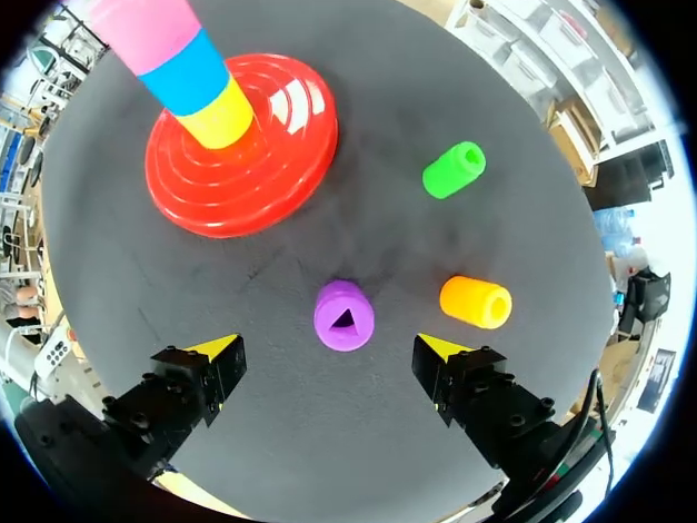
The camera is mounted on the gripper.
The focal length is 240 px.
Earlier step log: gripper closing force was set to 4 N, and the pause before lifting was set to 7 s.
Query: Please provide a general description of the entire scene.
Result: A dark grey round surface holds several small, brightly coloured cylindrical pieces and a glossy red round base with a stack of coloured sections. Two black gripper fingers with yellow tips extend from the lower edge of the view. Shelves, containers and assorted equipment are visible in the cluttered background.
Query: Guess how far the surface at (378, 190) is from the lens. [centimeters] Don't use digits.
Result: Seventeen centimetres.
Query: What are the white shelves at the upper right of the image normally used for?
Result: Storing items
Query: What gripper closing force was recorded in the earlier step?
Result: 4 N
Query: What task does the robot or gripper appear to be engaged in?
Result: Picking up or sorting coloured pieces
Query: Estimate the camera's range to the orange cylinder located at (477, 302). [centimeters] Don't use digits.
Result: Thirteen centimetres.
